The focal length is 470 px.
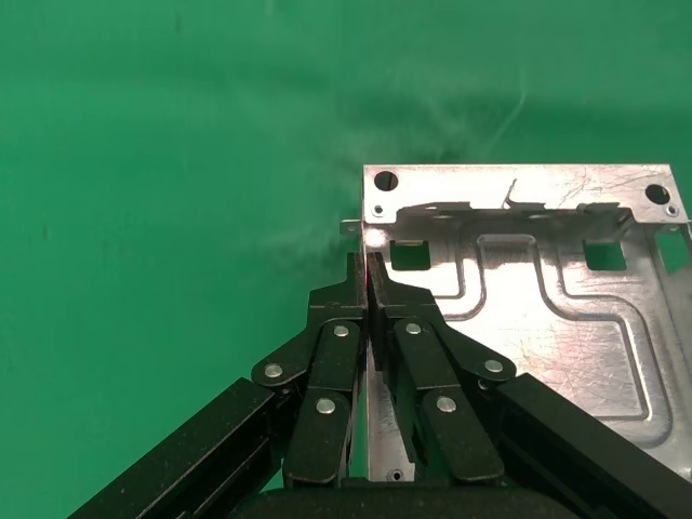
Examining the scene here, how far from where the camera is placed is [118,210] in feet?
0.65

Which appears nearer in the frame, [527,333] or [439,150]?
[527,333]

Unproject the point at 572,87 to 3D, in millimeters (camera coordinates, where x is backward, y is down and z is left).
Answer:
(-204, -75, -98)

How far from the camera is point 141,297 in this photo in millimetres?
196

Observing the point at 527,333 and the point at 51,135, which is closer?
the point at 527,333

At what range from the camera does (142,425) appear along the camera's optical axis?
194mm

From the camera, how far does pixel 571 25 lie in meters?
0.20

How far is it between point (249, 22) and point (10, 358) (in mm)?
174

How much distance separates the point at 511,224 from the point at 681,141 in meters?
0.10

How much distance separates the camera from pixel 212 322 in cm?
19.6

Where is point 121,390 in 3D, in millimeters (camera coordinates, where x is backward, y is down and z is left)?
(-195, 55, 94)

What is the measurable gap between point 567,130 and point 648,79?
0.139 ft

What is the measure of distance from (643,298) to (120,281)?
0.651 feet

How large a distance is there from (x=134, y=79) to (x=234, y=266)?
0.09 m

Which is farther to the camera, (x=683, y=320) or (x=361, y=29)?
(x=361, y=29)

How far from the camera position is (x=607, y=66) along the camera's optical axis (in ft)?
0.67

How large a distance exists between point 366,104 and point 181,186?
8.6 centimetres

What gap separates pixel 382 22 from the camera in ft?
0.67

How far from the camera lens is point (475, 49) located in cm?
20.4

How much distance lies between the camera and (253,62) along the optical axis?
0.663 ft

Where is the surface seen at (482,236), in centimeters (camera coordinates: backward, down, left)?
(-16.8, -0.8, -4.8)
